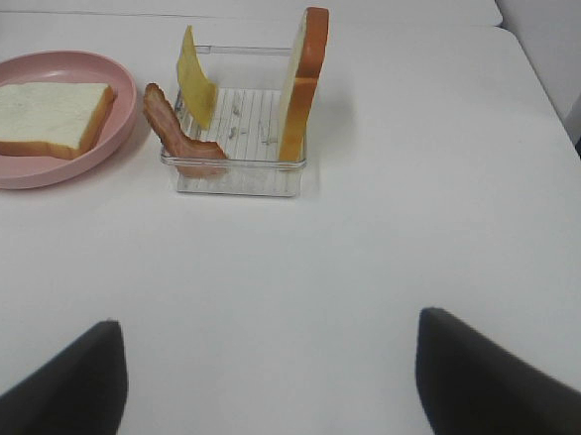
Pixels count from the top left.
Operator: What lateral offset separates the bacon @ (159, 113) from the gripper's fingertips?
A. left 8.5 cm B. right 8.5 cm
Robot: A
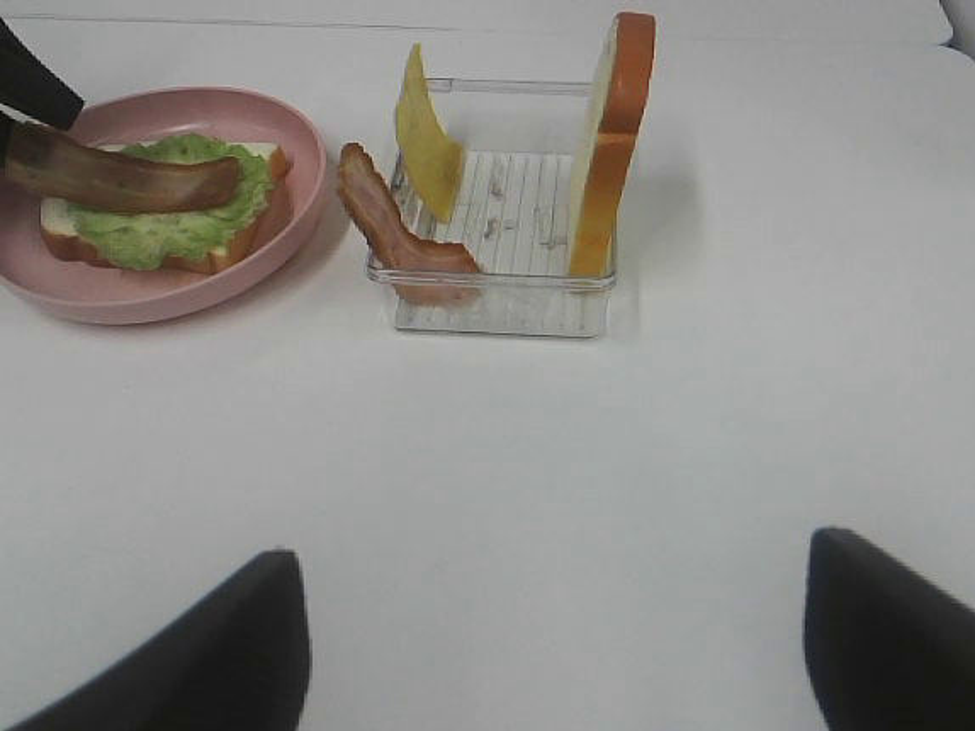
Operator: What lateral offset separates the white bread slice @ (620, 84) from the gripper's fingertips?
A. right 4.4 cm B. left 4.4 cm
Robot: A
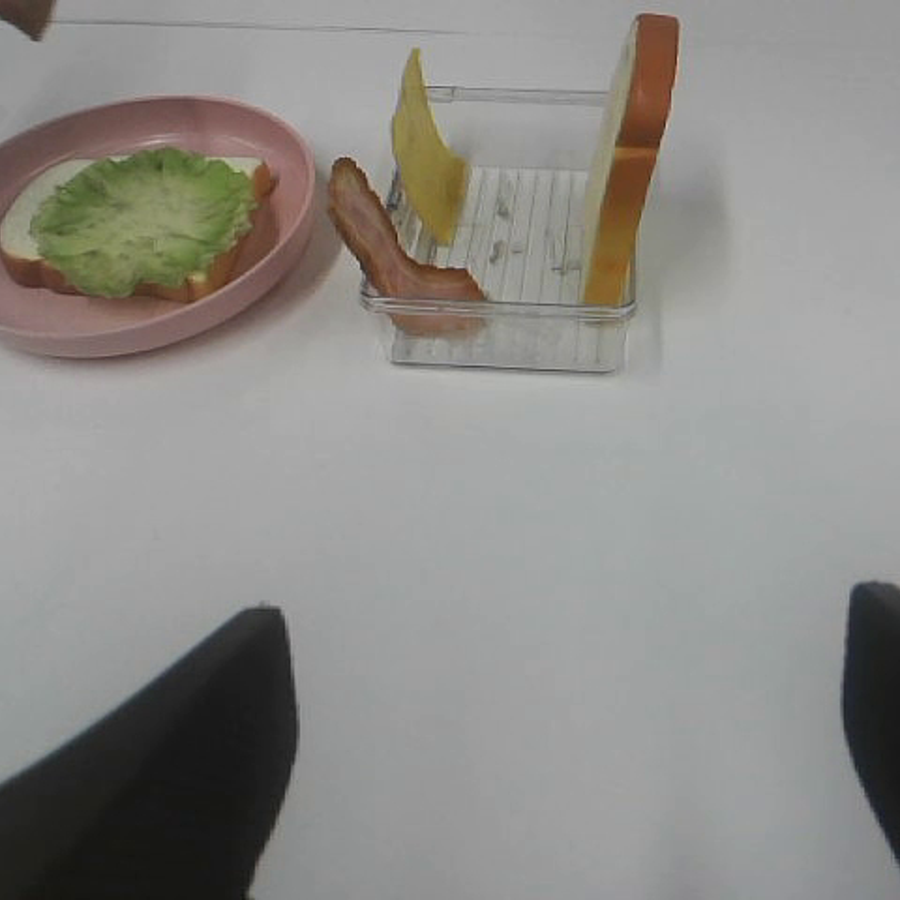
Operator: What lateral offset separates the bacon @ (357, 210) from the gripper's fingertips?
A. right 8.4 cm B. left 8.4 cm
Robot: B
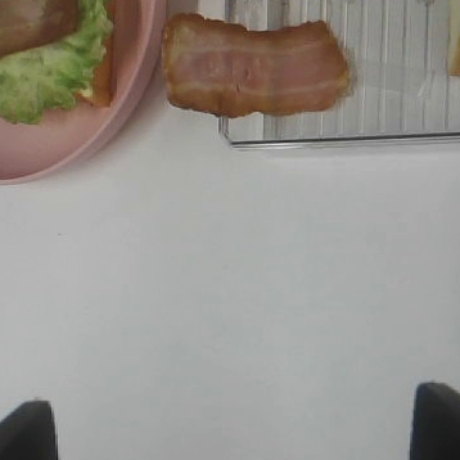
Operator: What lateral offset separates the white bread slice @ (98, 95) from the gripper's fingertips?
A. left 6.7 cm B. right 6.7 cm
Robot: A
